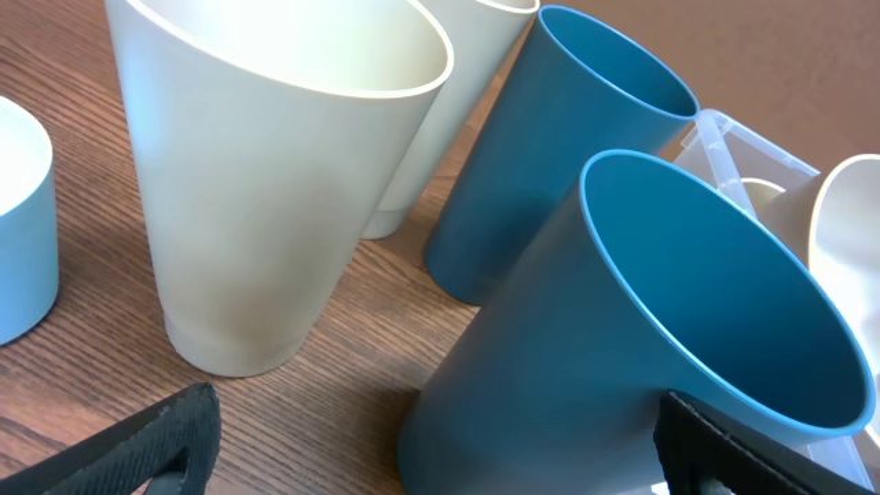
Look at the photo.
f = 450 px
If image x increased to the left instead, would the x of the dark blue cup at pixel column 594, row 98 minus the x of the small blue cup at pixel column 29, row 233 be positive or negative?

negative

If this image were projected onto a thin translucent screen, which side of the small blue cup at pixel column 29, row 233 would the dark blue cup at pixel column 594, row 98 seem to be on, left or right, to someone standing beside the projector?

right

